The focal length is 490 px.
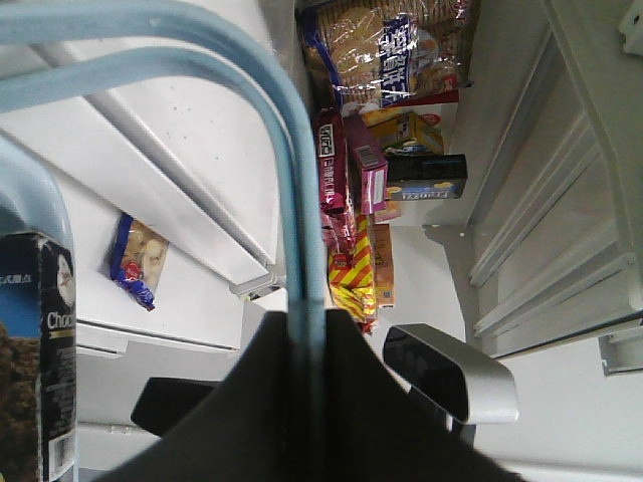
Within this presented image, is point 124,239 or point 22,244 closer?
point 22,244

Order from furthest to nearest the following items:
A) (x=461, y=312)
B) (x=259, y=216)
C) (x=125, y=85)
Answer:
(x=461, y=312) > (x=259, y=216) > (x=125, y=85)

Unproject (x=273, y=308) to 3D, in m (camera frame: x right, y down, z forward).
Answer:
(-0.032, 0.076, 0.413)

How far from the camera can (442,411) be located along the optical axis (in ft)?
0.78

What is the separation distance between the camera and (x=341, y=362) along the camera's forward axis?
0.302ft

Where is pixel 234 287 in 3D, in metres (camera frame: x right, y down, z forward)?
(-0.062, 0.056, 0.399)

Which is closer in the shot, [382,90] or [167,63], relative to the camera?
[167,63]

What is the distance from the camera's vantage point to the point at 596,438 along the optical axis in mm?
1154

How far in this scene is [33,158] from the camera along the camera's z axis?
0.23 meters

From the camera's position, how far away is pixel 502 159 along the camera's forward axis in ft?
2.75

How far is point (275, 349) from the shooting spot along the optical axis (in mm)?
95

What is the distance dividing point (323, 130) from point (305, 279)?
488mm

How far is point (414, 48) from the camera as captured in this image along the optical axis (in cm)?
53.0

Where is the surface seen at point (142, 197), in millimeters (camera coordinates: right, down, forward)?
(-75, -9, 220)

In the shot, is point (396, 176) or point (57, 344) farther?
point (396, 176)

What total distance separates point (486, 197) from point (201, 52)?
3.214 feet

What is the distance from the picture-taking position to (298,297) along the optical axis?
10.6 cm

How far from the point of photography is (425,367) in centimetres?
24.2

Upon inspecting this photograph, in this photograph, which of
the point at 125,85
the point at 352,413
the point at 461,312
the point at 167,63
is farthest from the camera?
the point at 461,312

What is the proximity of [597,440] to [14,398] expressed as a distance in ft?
4.28

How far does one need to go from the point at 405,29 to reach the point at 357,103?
10.5 centimetres

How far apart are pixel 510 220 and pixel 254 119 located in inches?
21.69

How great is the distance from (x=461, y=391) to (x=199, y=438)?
191mm
